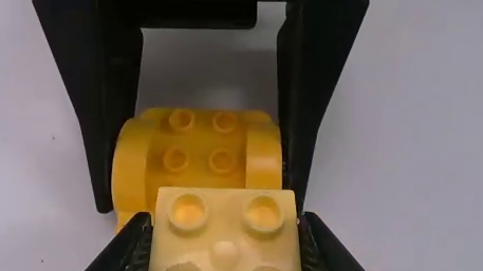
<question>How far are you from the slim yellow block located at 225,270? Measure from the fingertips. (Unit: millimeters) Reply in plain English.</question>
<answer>8 millimetres from the fingertips.</answer>
